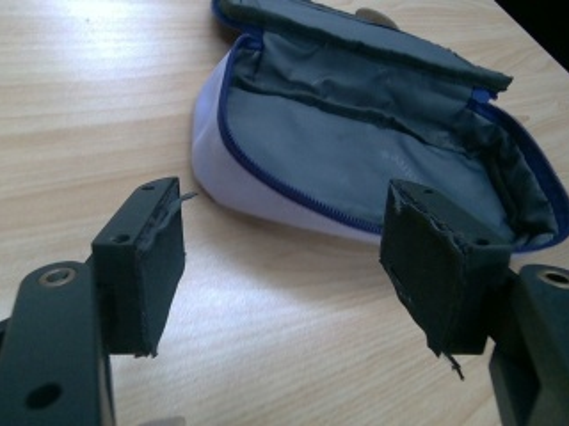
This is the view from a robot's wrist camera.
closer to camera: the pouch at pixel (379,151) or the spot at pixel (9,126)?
spot at pixel (9,126)

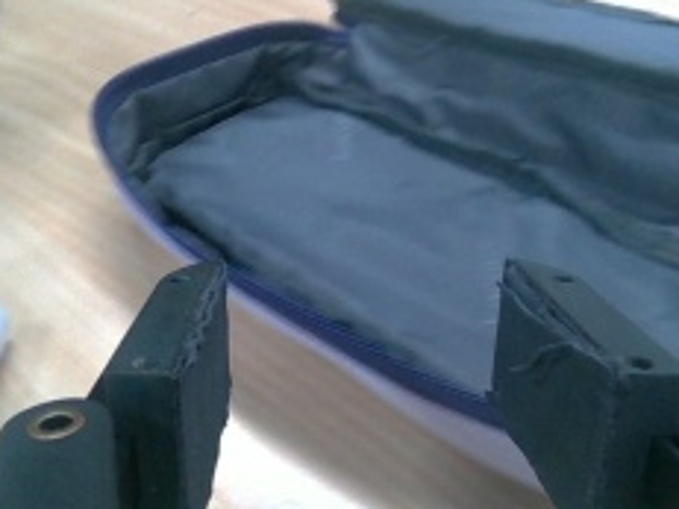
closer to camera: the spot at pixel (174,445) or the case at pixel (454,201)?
spot at pixel (174,445)

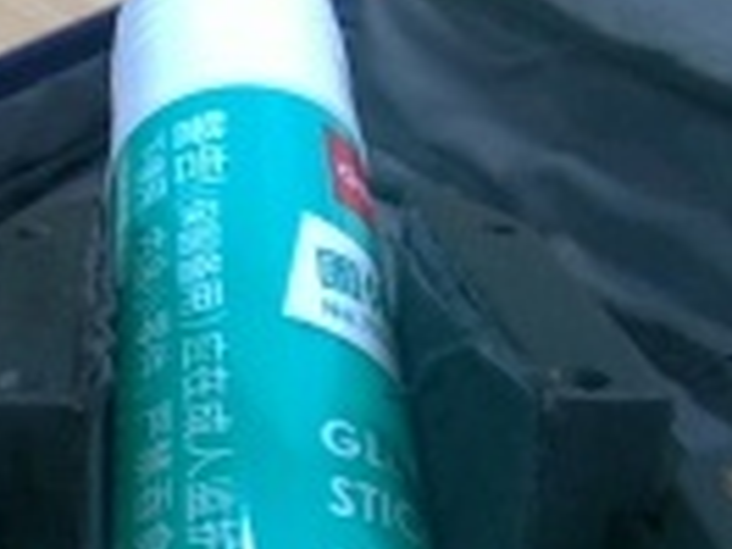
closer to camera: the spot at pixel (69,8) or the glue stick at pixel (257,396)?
glue stick at pixel (257,396)

